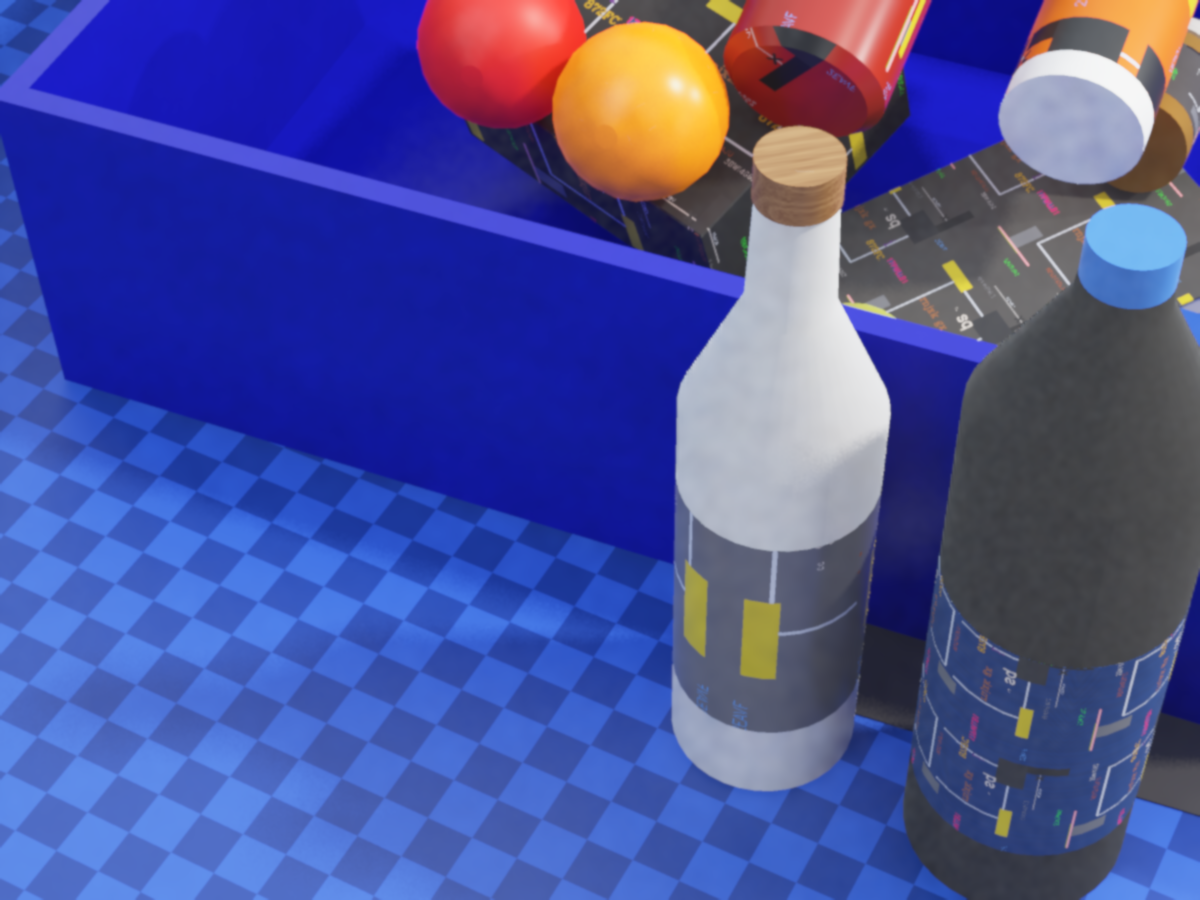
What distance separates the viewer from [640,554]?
101.5cm

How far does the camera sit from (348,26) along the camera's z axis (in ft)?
4.13

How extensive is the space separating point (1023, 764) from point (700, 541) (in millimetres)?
141

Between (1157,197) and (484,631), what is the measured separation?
14.56 inches

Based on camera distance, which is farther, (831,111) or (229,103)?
(229,103)

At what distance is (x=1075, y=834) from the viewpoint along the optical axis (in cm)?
85.2

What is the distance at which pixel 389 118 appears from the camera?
1222 mm

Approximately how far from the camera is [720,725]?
905 millimetres

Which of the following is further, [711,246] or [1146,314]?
[711,246]

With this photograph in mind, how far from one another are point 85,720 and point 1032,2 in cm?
61.5

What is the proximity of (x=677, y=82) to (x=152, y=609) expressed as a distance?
0.32 m

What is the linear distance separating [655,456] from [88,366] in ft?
0.96

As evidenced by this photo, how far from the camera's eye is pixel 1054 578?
2.444 ft

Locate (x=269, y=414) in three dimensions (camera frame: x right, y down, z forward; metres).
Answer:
(-0.152, -0.016, 1.050)

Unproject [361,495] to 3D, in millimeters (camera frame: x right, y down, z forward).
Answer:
(-109, 21, 1043)

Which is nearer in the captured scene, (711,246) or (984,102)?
(711,246)

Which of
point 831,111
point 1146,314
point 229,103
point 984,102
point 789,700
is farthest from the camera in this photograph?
point 984,102

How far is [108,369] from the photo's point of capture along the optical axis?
3.525ft

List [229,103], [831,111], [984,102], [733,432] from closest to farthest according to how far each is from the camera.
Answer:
[733,432] < [831,111] < [229,103] < [984,102]

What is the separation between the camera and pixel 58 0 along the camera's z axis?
130.4cm

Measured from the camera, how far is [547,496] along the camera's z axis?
1.01 m

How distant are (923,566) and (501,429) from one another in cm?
19.1

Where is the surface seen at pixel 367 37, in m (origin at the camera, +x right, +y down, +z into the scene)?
(-0.129, -0.229, 1.270)
